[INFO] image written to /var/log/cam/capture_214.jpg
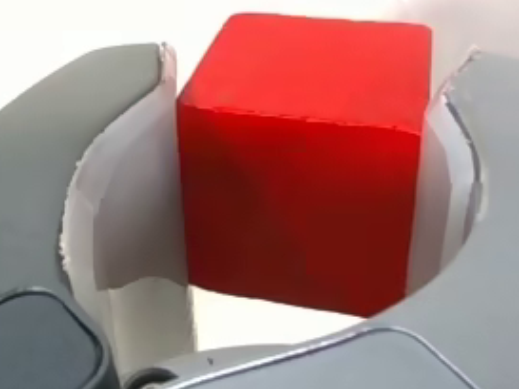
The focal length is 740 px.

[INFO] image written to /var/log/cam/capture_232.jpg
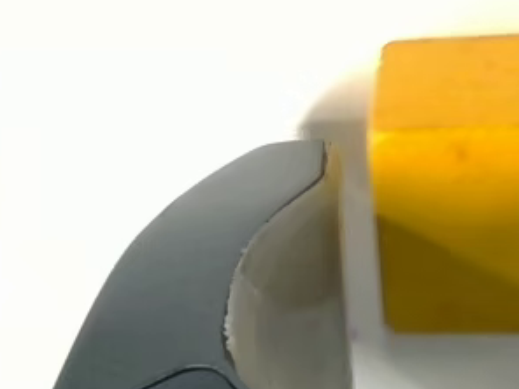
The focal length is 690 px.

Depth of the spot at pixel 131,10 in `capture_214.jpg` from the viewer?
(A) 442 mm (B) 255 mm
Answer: B
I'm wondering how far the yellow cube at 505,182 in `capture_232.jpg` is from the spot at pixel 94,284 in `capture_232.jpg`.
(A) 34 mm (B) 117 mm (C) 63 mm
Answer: B
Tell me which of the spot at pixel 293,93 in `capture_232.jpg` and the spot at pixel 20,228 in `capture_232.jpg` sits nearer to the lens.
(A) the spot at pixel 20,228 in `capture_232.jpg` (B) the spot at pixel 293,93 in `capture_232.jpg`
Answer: B
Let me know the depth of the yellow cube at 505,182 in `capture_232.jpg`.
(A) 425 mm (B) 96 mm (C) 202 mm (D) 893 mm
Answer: B
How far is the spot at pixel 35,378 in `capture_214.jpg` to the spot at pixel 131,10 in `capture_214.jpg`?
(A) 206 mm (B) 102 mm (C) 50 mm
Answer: A
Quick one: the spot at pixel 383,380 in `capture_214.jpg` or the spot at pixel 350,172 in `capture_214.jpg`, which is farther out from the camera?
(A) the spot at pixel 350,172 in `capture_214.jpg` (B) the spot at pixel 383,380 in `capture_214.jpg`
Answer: A
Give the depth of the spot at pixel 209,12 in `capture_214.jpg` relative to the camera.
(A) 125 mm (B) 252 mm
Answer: B
